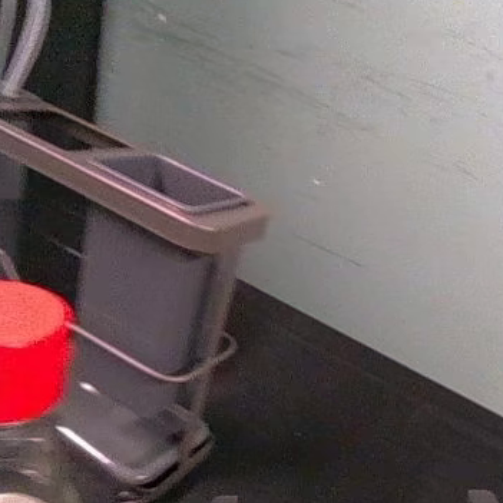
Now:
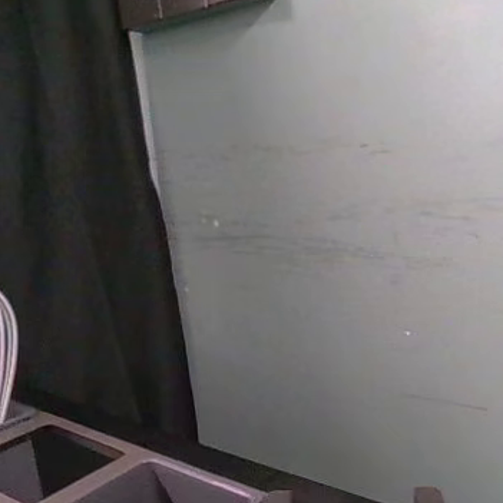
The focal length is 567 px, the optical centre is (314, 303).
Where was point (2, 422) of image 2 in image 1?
[9, 94]
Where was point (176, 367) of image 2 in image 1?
hidden
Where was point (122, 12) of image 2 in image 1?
out of view
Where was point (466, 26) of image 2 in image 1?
out of view
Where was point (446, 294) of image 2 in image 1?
[361, 157]
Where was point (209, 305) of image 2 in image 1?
[131, 101]
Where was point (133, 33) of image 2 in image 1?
out of view
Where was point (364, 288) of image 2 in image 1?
[290, 130]
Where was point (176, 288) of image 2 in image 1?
[100, 72]
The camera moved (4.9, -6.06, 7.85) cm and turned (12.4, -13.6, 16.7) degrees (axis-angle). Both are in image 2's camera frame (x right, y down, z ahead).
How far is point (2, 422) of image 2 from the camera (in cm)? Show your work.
Match in image 1: (9, 94)
Lens distortion: small
With the camera's turn undone = (9, 94) rotated by (-12.4, 13.6, -16.7) degrees = (149, 301)
Shift in x = 149 − 2 = 147 px
Pixels from centre = 149 − 314 = -165 px
Depth = (focal length × move right − pixels from centre × move ahead) / shift = (567 × 4.9 − (-165) × 7.85) / 147 = (2778.3 − (-1295.25)) / 147 = 4073.55 / 147 = 27.7 cm
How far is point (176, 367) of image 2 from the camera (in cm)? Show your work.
Match in image 1: hidden, so can't triangulate
Estimated depth ≈ 97.7 cm
